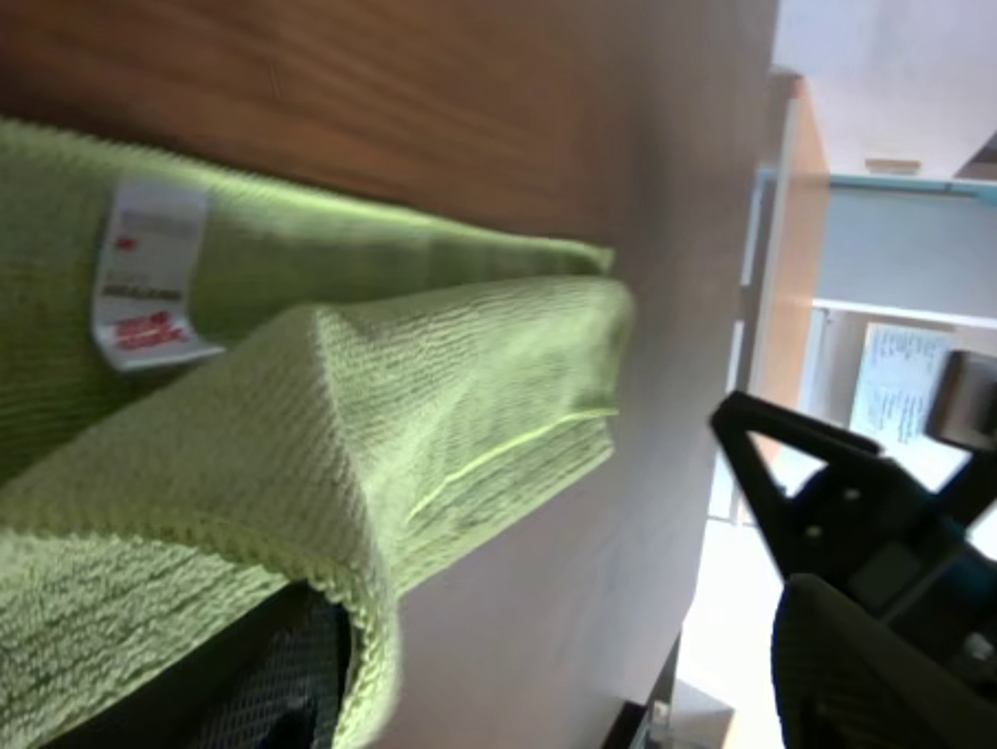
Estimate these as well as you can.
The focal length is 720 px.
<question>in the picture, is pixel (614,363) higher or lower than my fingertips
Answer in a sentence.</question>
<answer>Pixel (614,363) is higher in the picture.</answer>
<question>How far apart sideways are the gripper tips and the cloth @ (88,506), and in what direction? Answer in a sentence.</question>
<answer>The sideways correction needed to align the end effector with the cloth @ (88,506) is 6.3 cm to the left.</answer>
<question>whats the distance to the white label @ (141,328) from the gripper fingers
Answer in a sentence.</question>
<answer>The distance from the fingertips to the white label @ (141,328) is 10.2 cm.</answer>
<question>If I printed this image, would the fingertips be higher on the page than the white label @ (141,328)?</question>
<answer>No.</answer>
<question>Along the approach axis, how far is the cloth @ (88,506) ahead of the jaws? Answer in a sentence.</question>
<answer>The remaining forward travel before the fingers are even with the cloth @ (88,506) is 0.7 cm.</answer>
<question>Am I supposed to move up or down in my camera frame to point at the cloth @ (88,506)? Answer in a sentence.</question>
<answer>As shown by the wrist cam, the gripper reaches the cloth @ (88,506) in aim by moving up.</answer>
